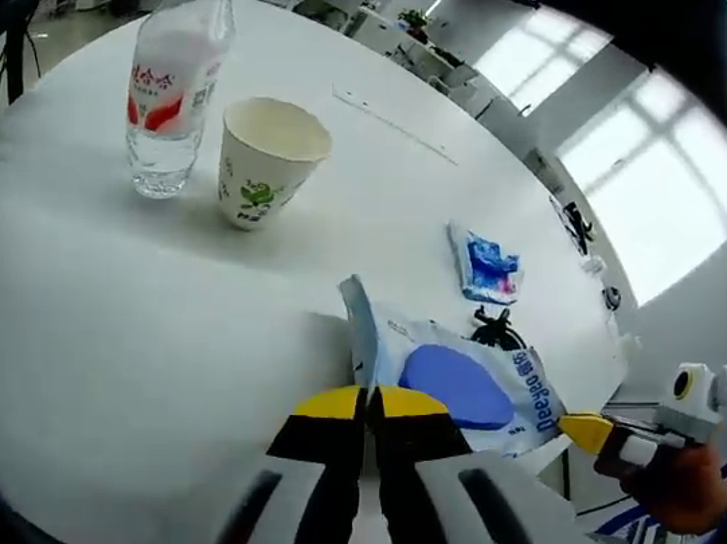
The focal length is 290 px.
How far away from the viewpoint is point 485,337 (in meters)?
0.293

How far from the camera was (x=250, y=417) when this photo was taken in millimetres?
146

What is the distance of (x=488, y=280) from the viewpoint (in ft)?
1.197

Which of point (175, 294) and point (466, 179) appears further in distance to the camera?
point (466, 179)

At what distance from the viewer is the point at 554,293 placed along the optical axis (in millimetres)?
546

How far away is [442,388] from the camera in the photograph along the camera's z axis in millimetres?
163

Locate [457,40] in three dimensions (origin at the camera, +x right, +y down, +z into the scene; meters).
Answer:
(1.738, -4.307, 3.775)

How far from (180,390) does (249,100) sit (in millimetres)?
186

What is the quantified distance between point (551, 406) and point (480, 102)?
3.781 metres

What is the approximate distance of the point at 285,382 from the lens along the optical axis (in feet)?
0.555

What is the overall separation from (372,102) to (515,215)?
431mm

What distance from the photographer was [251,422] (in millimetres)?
144

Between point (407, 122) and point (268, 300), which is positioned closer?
point (268, 300)

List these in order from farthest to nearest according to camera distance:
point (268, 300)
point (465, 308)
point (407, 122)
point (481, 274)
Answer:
point (407, 122) > point (481, 274) > point (465, 308) > point (268, 300)

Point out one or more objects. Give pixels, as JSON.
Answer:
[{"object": "round white table", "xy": [93, 332]}]

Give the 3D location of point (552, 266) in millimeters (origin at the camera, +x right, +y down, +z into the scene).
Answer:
(508, -10, 640)

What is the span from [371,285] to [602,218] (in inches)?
105.23

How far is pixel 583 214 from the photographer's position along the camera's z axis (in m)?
1.958
